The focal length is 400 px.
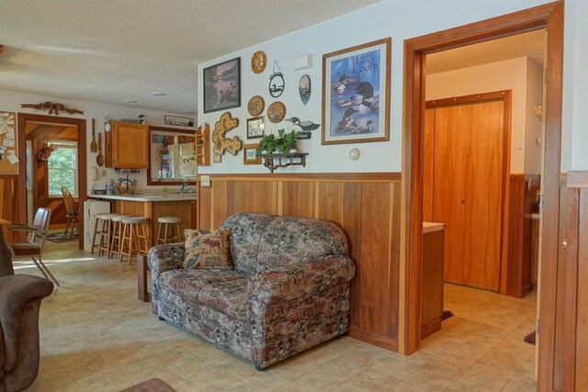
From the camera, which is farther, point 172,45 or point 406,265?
point 172,45

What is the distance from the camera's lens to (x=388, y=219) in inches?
112

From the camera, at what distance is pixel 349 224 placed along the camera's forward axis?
307 cm

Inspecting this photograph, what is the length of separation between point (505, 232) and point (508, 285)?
540mm

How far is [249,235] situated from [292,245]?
51 centimetres

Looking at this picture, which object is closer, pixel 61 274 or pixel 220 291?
pixel 220 291

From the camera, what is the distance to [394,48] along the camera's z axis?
2777 mm

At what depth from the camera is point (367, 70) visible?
9.55ft

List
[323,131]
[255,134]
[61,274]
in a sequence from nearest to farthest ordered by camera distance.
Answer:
[323,131] < [255,134] < [61,274]

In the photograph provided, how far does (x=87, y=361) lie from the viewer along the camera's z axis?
2592mm

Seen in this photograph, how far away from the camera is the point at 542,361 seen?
219 centimetres

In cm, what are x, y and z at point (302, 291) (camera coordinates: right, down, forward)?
(5, 60, 249)

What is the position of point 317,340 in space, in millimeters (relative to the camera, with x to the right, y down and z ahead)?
(161, 990, 2727)

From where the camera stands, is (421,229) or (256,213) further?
(256,213)

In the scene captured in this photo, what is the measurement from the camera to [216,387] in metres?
2.27

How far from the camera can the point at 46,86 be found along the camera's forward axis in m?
5.54

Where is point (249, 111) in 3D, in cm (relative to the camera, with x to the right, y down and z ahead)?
(-43, -82, 387)

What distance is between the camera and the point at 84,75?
494 centimetres

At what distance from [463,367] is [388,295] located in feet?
2.11

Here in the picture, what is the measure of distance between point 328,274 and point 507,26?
1.85 metres

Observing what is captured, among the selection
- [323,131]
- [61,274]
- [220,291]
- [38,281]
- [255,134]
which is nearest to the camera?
[38,281]

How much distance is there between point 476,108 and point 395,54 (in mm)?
2063

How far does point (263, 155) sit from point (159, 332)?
1656 millimetres
